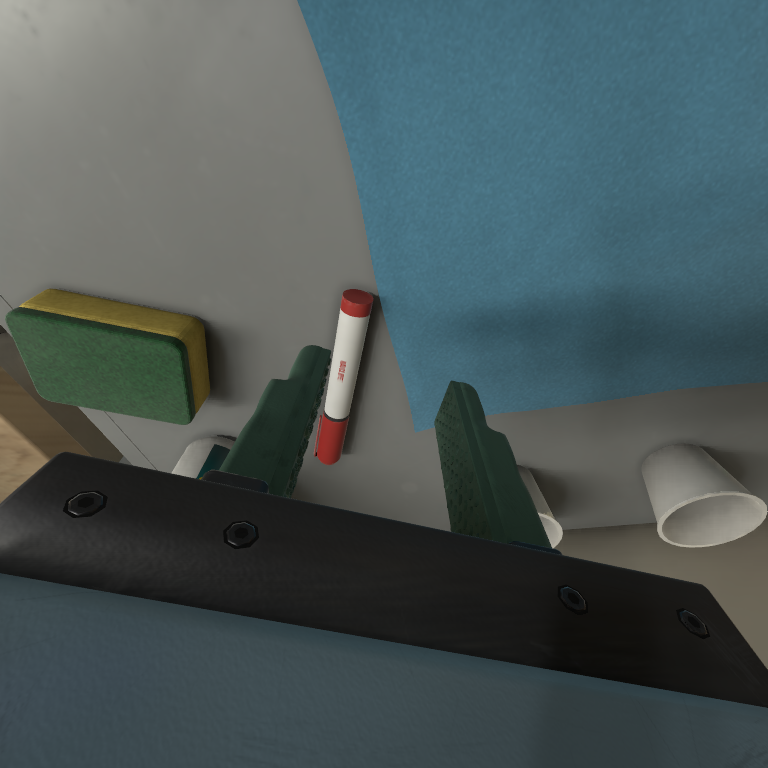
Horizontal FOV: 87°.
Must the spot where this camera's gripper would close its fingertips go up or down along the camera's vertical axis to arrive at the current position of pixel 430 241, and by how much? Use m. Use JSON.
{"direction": "up", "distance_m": 0.074}

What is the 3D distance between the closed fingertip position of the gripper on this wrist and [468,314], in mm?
101

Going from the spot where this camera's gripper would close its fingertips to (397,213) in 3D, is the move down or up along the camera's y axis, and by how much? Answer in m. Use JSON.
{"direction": "up", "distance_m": 0.086}

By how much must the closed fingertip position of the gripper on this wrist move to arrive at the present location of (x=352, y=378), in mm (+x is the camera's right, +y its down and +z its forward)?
(-20, -5, 96)

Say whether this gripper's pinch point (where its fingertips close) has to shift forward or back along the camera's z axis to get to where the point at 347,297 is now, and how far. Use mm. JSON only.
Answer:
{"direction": "forward", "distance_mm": 65}

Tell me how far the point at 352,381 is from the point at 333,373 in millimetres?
13

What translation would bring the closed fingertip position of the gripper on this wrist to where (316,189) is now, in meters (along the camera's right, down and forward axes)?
(-0.033, -0.096, 0.043)

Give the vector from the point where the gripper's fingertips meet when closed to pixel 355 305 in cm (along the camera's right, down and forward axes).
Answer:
(-1.6, -4.3, 6.2)

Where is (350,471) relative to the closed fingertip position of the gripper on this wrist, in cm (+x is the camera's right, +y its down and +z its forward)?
(-2.8, 6.9, 17.4)

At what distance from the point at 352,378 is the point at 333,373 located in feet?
0.039

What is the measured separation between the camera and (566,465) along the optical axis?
12.04 inches

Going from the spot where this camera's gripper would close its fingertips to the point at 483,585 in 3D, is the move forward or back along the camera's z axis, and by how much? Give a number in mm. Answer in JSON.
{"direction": "back", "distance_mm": 93}

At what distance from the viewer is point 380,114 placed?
6.88 inches

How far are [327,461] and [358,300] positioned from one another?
0.424 ft

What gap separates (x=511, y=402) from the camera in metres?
0.269

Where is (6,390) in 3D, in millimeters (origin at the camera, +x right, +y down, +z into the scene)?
(-298, 5, 319)

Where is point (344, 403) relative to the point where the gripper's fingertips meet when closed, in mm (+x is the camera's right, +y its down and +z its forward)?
(-26, 11, 107)

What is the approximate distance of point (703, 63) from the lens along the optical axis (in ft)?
0.518

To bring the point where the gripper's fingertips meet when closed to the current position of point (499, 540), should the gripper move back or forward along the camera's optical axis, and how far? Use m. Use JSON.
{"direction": "back", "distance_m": 0.066}

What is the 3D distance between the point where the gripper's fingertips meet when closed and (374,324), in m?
0.095
